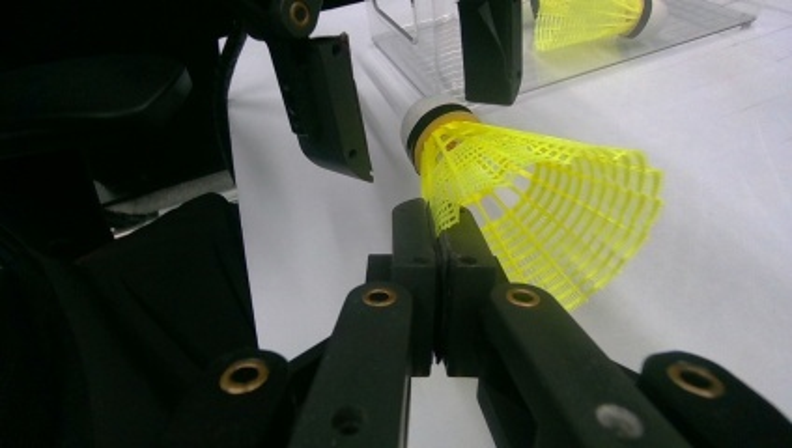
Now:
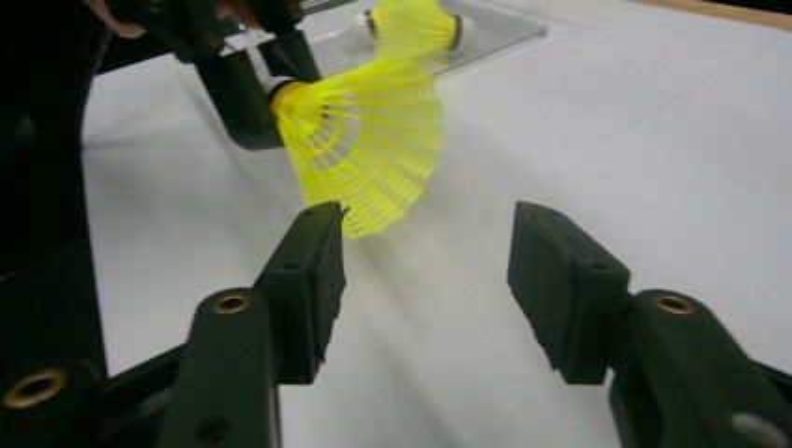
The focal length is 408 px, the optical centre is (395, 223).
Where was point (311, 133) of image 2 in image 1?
moved
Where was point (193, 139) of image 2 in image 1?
hidden
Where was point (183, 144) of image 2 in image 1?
hidden
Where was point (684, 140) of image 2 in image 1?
out of view
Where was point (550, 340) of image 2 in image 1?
on the gripper
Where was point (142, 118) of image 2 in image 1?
hidden
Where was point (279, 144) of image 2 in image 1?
moved
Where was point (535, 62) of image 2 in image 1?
[737, 61]
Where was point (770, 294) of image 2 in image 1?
out of view
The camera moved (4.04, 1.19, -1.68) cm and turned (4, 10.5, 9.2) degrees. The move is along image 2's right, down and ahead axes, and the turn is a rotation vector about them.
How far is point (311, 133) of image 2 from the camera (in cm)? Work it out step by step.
In image 1: it moved, so can't triangulate
Depth ≈ 16.4 cm
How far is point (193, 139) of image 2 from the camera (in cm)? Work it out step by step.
In image 1: hidden, so can't triangulate
Depth ≈ 28.4 cm
